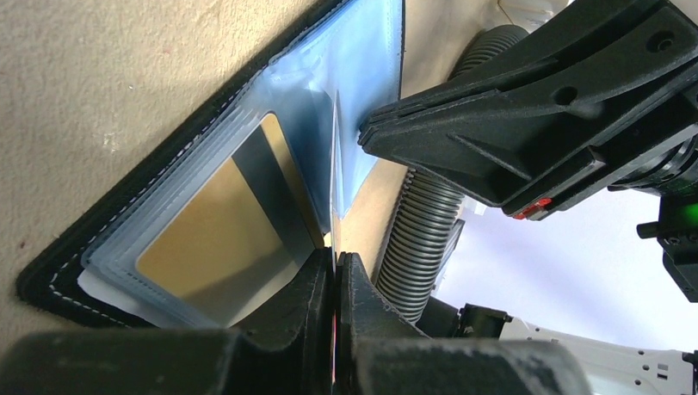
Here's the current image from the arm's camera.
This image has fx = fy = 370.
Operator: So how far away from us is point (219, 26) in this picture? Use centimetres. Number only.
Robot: 9.3
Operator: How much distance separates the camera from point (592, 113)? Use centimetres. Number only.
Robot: 14.8
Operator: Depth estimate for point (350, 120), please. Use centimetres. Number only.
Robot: 15.8
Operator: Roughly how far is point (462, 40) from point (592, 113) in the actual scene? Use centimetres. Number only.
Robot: 16.7
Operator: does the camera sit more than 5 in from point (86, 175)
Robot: No
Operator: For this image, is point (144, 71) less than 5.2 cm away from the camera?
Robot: No
